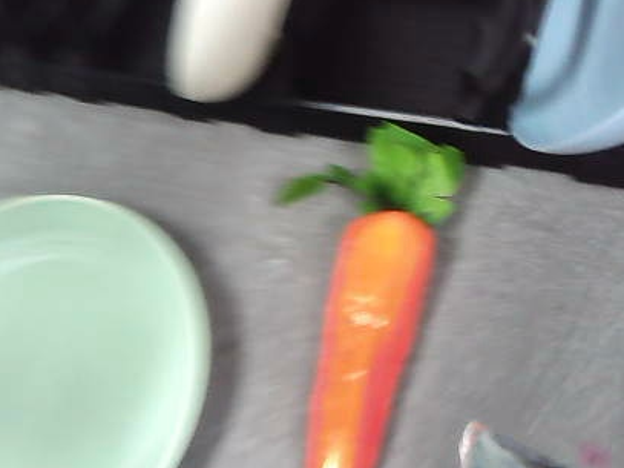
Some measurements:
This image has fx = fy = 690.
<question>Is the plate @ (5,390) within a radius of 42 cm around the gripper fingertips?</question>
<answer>yes</answer>
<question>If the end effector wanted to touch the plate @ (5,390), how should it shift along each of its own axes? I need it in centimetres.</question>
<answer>left: 11.4, down: 9.3 and forward: 19.7</answer>
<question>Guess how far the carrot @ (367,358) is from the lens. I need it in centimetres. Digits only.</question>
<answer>27.9</answer>
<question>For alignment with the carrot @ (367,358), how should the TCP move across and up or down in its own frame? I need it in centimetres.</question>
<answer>right: 5.5 and down: 4.7</answer>
